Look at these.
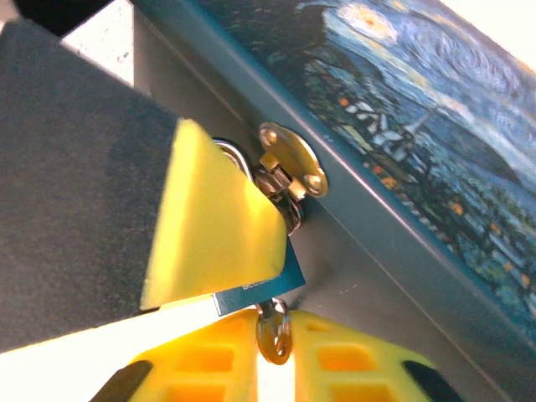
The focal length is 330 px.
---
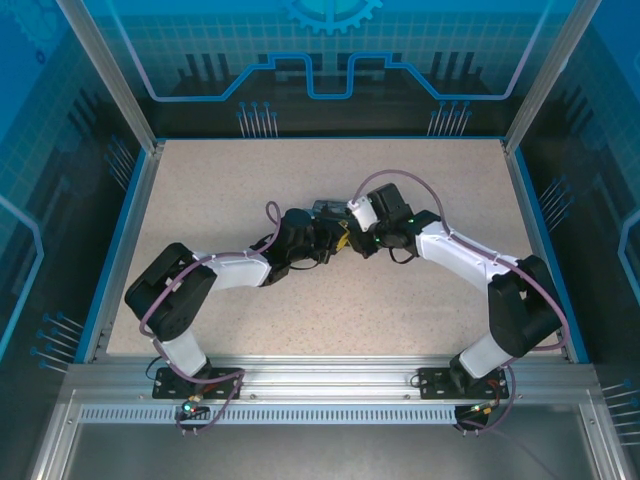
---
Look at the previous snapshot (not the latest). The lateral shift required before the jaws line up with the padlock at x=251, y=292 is 6 mm left.
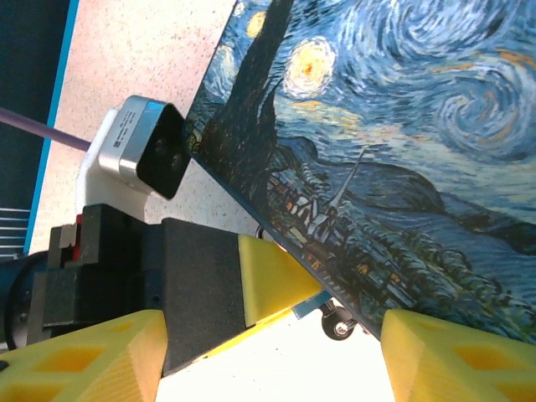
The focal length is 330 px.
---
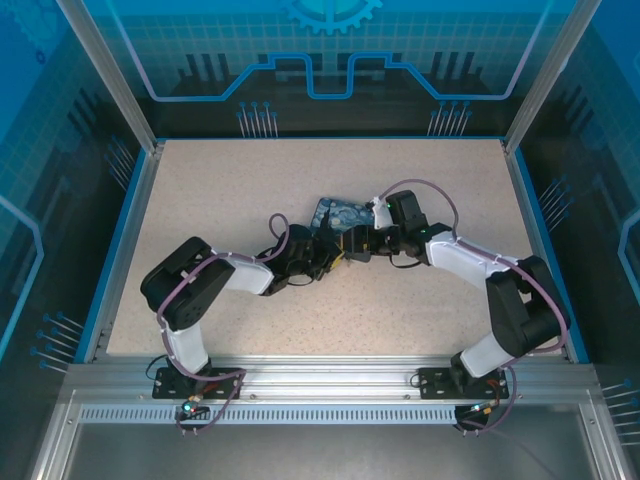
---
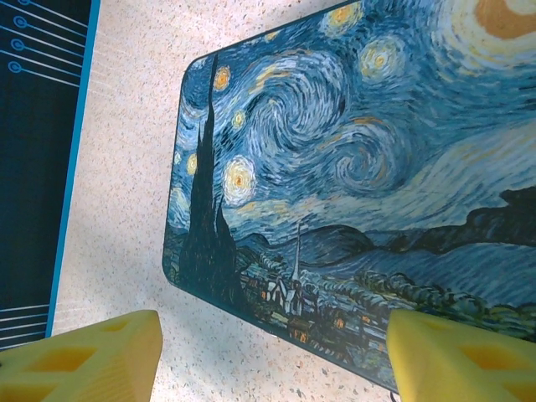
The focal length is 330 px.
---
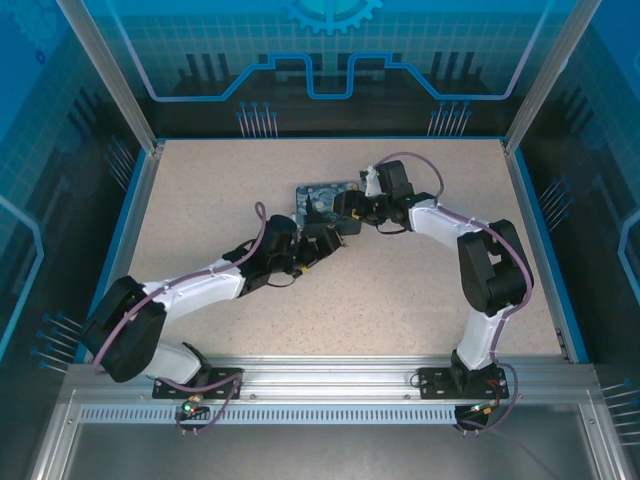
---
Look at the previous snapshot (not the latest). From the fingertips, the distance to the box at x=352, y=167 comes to 57 mm.
